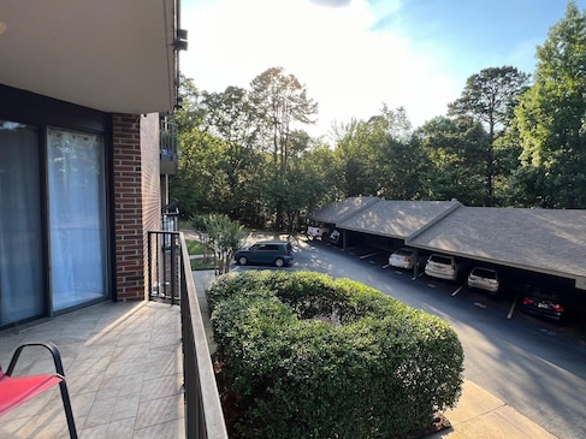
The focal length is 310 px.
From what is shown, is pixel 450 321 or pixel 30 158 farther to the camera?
pixel 450 321

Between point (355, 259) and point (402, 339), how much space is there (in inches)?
591

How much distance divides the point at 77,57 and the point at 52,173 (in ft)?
6.33

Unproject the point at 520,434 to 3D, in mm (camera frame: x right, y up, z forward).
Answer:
(3252, -3063, 4221)

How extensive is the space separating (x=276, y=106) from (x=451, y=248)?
2344 cm

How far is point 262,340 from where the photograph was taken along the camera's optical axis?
11.0ft

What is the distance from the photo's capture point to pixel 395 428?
12.1 feet

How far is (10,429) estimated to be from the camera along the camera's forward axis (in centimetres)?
246

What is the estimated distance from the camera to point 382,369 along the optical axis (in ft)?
11.2

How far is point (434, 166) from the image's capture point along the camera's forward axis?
25.8 meters

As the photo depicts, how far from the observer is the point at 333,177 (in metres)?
29.4

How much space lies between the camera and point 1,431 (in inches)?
96.7

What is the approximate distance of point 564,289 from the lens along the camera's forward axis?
1104 cm

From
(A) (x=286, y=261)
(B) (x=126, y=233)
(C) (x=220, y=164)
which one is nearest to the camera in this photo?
(B) (x=126, y=233)

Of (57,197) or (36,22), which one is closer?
(36,22)

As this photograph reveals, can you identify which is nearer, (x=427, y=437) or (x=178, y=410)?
(x=178, y=410)

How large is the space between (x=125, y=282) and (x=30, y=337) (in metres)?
1.31

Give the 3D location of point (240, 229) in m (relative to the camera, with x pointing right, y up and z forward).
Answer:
(-2.54, -0.46, 16.11)

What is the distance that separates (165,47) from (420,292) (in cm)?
1193

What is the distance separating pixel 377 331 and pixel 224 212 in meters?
27.5

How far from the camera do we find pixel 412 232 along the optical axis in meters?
14.2

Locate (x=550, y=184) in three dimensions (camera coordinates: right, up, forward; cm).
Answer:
(1567, 212, 1735)

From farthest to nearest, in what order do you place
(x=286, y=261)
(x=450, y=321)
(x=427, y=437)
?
1. (x=286, y=261)
2. (x=450, y=321)
3. (x=427, y=437)
